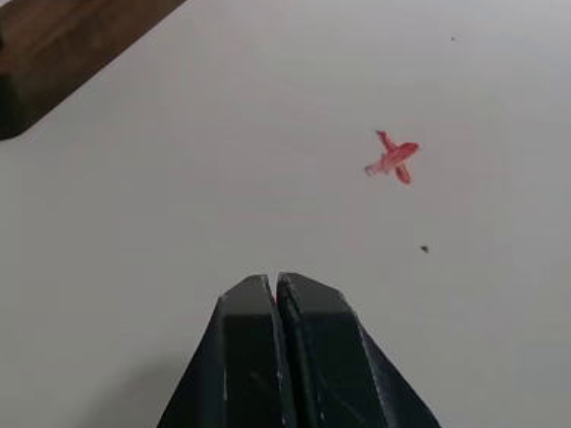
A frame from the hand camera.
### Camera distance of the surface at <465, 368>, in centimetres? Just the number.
12.0

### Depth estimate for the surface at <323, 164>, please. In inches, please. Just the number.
6.3

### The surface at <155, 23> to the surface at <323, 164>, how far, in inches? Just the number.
3.2

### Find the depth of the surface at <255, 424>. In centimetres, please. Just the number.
6.3

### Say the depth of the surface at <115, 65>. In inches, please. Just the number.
7.2

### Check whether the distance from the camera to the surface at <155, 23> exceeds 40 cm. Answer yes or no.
no

